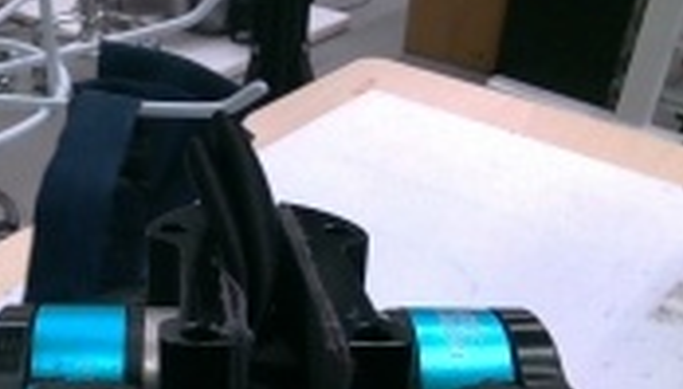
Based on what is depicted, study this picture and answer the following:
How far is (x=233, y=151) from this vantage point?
0.107 metres

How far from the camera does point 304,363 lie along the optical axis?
0.089m

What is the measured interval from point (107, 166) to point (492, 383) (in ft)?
0.429

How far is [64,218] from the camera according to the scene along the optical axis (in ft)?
0.618

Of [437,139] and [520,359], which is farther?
[437,139]

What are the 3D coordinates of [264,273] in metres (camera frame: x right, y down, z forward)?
(-0.009, 0.009, 0.099)

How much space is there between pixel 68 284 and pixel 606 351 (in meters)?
0.365

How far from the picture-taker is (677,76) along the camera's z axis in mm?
2601

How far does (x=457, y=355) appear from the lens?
9.0cm

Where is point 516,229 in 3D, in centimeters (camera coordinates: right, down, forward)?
(10.8, 2.4, 58.5)

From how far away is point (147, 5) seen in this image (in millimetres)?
2458

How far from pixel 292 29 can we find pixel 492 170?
1.016 m

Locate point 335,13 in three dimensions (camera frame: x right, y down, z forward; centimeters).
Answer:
(-3.5, -58.2, 284.3)

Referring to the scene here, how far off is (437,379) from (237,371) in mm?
20

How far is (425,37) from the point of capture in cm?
259.6

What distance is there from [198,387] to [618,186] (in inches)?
23.82

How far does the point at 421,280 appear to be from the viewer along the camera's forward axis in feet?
1.718

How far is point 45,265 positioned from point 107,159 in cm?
3.0

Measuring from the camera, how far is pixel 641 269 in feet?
1.840
